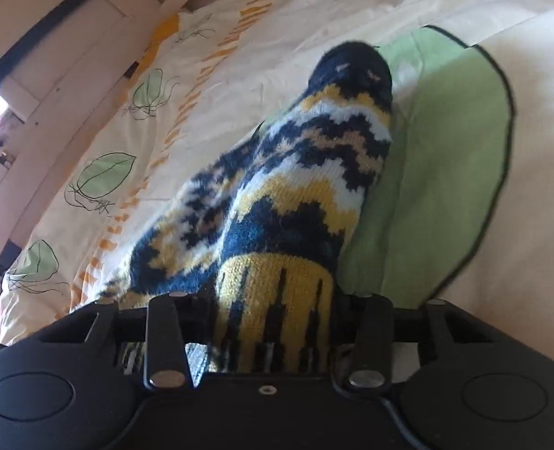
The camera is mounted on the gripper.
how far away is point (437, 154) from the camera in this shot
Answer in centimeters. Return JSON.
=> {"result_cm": 15.1}
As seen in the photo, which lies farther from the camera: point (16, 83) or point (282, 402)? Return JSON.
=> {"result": "point (16, 83)"}
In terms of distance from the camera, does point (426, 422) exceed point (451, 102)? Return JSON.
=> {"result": false}
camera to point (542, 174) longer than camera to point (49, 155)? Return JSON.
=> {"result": false}
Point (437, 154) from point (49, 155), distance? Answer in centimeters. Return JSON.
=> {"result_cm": 101.3}
